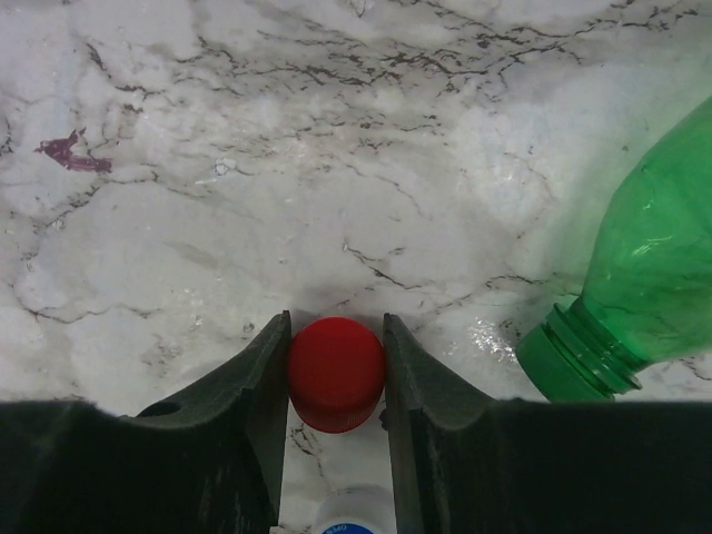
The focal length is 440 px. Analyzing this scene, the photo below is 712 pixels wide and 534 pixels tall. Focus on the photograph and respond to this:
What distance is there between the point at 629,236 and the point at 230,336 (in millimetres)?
131

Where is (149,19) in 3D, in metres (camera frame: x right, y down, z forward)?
(-0.071, -0.084, 0.145)

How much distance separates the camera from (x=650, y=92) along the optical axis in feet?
0.443

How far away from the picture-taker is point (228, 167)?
149 millimetres

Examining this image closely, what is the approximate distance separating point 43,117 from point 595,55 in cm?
18.7

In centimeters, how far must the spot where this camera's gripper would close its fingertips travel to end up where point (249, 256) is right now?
4.1

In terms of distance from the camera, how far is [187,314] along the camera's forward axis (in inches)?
6.22

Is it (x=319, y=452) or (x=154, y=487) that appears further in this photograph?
(x=319, y=452)

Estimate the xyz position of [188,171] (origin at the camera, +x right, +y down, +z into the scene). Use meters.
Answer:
(-0.059, -0.034, 0.151)

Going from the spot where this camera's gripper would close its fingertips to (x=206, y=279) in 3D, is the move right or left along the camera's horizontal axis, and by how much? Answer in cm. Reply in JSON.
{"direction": "left", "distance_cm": 4.9}

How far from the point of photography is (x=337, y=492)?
0.163 metres

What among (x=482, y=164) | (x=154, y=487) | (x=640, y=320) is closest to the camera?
(x=154, y=487)

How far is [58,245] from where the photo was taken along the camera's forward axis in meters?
0.159

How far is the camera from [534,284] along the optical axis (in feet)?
0.480

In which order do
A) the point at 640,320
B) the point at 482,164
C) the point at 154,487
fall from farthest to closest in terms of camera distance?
the point at 482,164, the point at 640,320, the point at 154,487

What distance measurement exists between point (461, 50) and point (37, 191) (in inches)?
6.16

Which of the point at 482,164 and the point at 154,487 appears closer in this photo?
the point at 154,487

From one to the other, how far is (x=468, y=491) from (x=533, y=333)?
0.095 m

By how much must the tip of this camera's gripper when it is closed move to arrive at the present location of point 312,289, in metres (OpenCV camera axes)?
(-0.011, -0.013, 0.004)

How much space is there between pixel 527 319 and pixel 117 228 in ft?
0.486

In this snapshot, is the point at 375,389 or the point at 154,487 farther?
the point at 375,389

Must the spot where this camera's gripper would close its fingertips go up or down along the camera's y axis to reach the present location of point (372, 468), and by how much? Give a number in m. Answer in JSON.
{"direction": "down", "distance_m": 0.054}

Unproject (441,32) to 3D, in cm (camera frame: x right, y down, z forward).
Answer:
(2.6, -7.6, 13.8)

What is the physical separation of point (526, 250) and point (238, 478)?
11.1 centimetres

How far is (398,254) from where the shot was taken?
0.149 metres

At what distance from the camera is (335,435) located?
160 mm

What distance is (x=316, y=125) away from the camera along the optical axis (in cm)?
14.5
